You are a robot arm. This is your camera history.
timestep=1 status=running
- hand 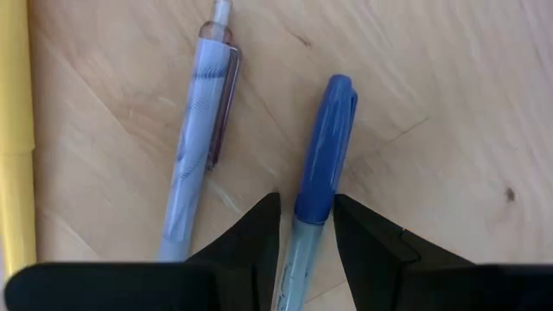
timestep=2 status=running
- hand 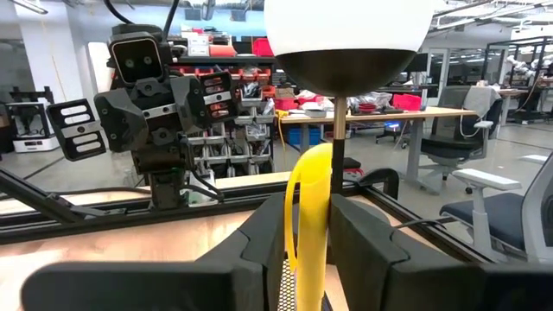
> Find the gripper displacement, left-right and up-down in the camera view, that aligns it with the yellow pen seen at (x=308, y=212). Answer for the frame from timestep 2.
0.2 cm to the right; 0.3 cm down
